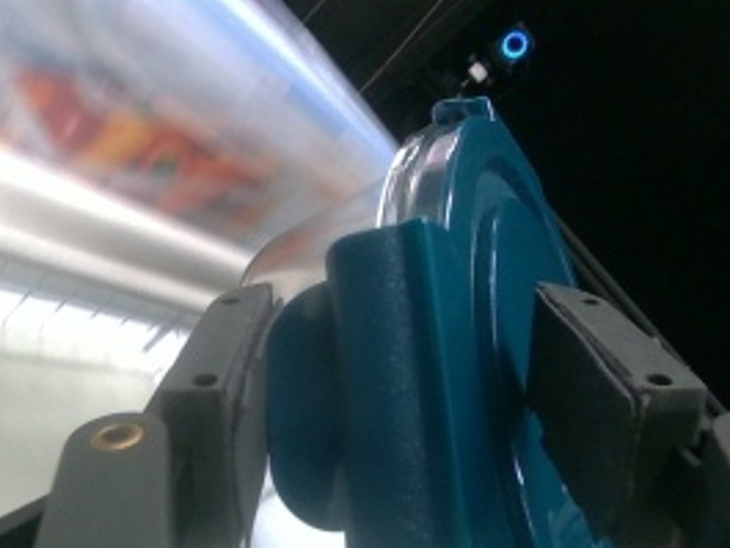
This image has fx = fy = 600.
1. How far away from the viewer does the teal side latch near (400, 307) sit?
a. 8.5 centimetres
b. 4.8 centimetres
a. 8.5 centimetres
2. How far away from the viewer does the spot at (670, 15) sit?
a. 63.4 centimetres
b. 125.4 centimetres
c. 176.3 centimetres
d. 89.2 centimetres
b. 125.4 centimetres
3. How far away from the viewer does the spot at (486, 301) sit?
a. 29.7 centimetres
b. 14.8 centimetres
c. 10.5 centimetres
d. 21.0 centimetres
c. 10.5 centimetres
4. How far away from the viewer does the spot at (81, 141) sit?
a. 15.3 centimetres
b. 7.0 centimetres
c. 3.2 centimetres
a. 15.3 centimetres
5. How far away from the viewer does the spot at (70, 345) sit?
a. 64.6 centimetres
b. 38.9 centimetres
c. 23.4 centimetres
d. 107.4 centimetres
b. 38.9 centimetres
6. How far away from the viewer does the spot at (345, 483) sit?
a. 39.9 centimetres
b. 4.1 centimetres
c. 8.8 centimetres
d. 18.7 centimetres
c. 8.8 centimetres
